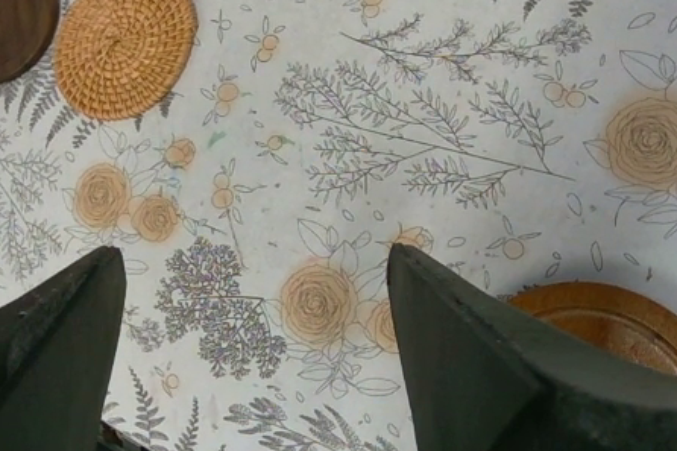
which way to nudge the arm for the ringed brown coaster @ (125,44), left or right Left
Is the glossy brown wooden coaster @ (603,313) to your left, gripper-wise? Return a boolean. False
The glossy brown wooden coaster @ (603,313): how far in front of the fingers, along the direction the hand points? Approximately 5.2 centimetres
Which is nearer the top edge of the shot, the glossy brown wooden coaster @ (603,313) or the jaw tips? The jaw tips
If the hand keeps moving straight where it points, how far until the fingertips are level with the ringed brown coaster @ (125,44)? Approximately 23.7 centimetres
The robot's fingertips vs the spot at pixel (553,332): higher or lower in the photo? Higher
